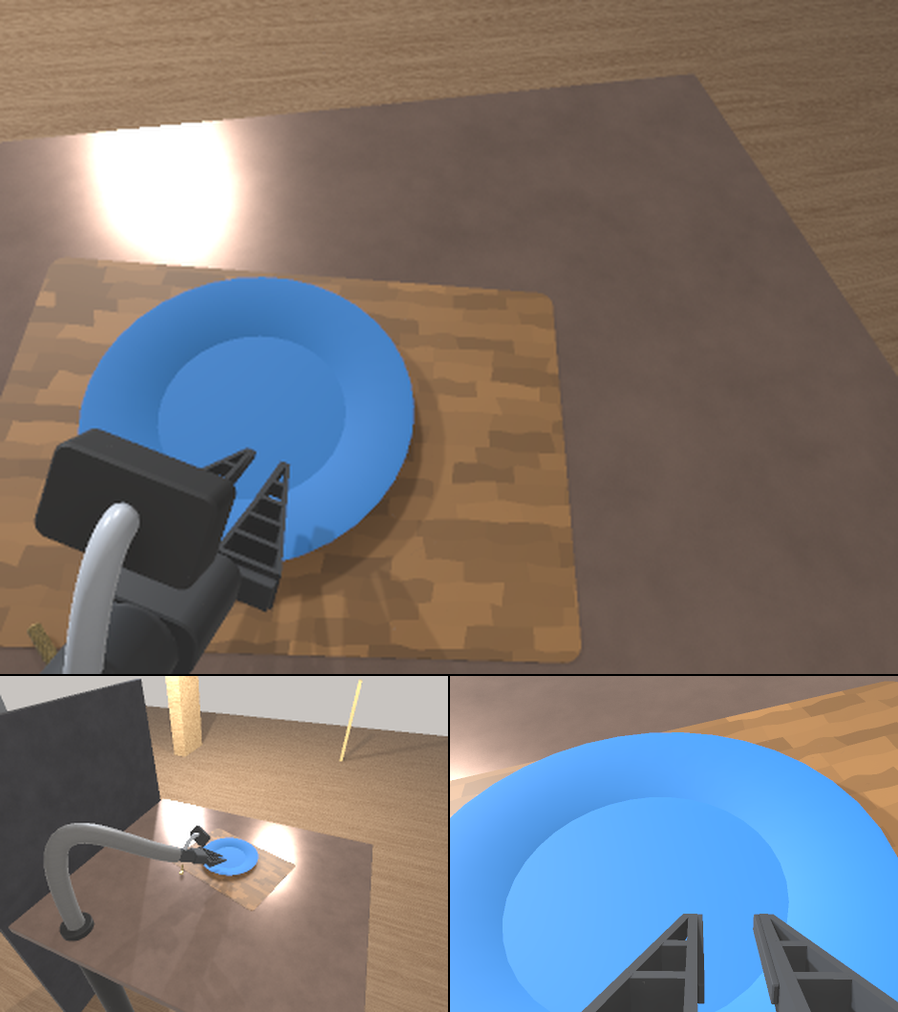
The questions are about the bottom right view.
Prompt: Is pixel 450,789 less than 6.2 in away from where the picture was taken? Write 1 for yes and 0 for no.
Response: 0

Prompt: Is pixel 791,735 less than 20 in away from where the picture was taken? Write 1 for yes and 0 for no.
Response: 1

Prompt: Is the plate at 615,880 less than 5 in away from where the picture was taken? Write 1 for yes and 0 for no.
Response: 0

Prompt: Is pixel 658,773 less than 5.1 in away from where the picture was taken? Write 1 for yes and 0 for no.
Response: 0

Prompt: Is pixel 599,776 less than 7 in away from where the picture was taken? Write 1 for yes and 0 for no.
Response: 0

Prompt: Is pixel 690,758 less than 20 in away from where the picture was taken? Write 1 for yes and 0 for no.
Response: 1

